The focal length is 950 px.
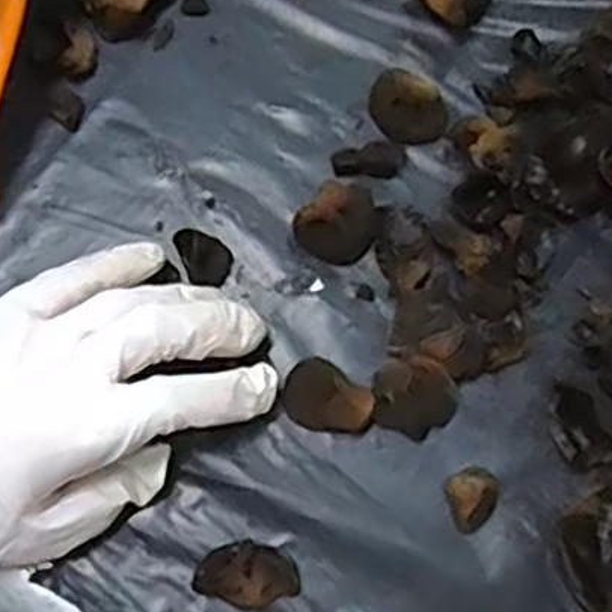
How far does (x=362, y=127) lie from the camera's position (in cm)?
42.1

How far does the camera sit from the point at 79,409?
0.335 metres

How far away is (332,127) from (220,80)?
0.181 ft

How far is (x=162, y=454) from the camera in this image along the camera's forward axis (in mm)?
371

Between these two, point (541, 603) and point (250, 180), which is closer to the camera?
point (541, 603)

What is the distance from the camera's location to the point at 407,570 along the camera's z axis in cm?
38.0

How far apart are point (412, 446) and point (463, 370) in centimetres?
3.8

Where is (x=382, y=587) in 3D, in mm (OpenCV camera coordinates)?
(30, 111, 379)

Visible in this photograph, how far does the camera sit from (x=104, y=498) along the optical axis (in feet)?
1.184

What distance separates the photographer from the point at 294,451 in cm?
38.9

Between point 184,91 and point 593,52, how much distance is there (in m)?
0.184

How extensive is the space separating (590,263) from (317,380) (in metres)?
0.132

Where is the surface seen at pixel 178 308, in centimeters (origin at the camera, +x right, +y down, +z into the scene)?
(-4.8, 0.1, 35.8)

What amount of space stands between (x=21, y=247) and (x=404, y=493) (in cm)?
19.1

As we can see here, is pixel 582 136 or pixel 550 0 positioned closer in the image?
pixel 582 136

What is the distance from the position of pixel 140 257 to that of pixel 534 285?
0.546 ft

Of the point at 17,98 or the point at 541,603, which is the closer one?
the point at 541,603

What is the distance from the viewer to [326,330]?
0.403 metres

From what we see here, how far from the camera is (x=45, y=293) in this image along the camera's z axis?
1.215 ft

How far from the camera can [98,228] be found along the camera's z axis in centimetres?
41.1

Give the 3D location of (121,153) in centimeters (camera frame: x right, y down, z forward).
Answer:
(-8.2, -6.8, 41.8)
